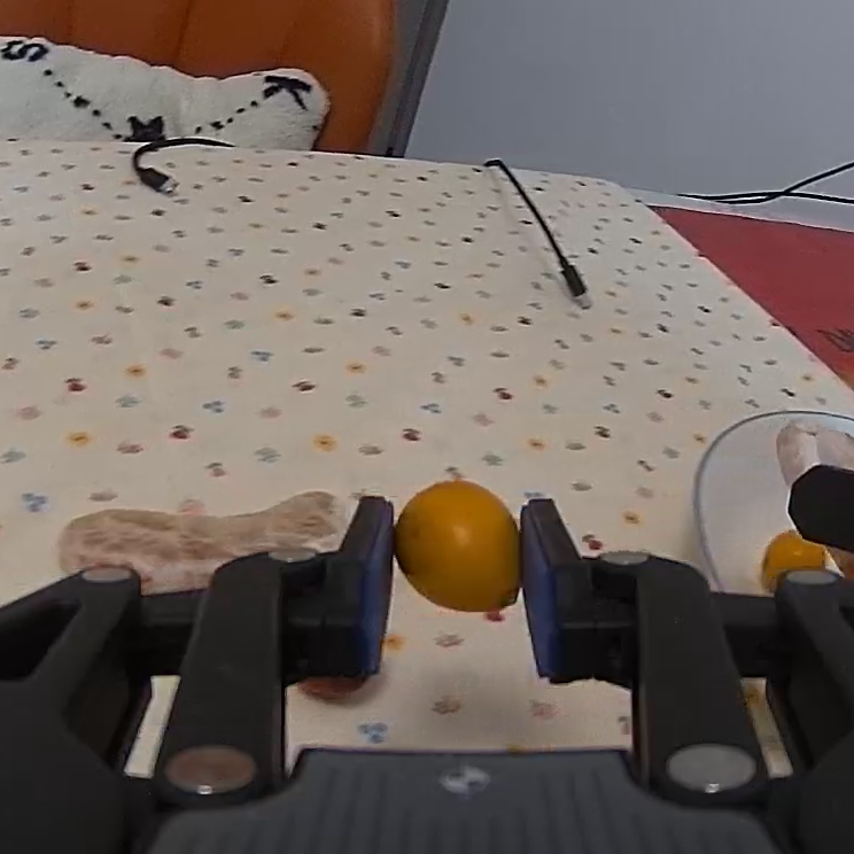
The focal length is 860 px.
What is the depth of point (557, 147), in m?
1.50
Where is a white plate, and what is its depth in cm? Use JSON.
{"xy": [726, 481], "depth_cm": 30.0}
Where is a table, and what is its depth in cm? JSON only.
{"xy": [14, 332], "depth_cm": 30.4}
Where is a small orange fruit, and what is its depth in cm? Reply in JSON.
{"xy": [458, 544], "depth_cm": 14.4}
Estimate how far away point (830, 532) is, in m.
0.17
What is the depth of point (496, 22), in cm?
165.3
